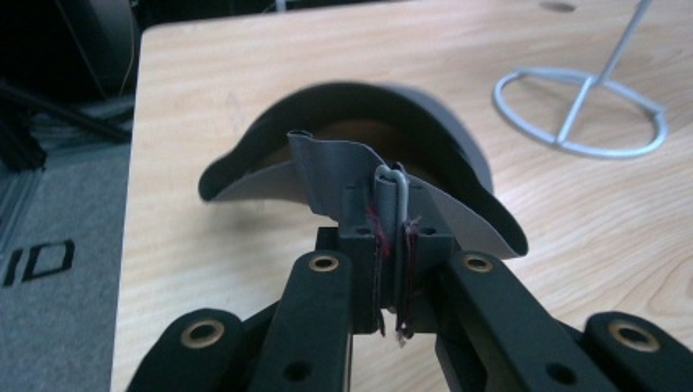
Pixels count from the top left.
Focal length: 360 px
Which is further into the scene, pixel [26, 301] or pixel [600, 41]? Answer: pixel [26, 301]
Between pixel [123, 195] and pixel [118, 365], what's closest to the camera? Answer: pixel [118, 365]
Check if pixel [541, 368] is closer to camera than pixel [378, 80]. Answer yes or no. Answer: Yes.
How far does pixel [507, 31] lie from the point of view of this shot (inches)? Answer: 17.1
